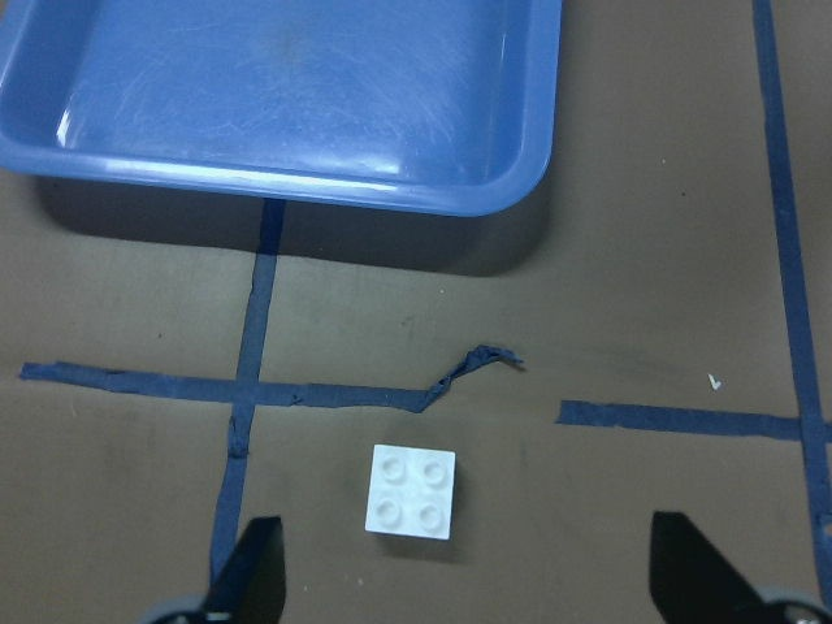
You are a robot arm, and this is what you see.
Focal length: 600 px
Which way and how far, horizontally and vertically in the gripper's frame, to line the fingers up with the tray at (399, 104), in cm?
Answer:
Left 2.2 centimetres / up 14.5 centimetres
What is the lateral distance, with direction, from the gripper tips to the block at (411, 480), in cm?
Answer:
Left 1.5 centimetres
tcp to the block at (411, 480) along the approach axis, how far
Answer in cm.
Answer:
Approx. 6.9 centimetres
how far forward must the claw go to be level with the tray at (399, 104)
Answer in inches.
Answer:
Approx. 6.2 inches
